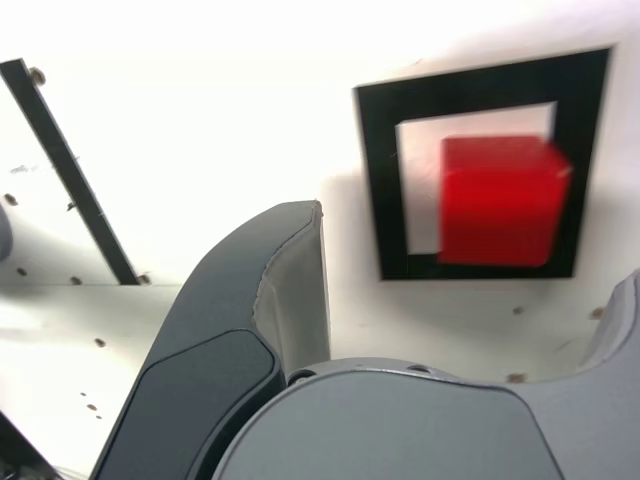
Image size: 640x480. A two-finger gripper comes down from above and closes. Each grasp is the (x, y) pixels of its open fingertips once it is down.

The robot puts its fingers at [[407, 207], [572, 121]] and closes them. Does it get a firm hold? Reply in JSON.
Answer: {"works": true}

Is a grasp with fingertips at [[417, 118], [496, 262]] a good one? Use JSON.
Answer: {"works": true}

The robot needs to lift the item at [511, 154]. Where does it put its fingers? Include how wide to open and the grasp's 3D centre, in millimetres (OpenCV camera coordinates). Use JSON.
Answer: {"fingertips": [[412, 188], [571, 188]], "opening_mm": 65, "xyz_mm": [74, -22, 169]}

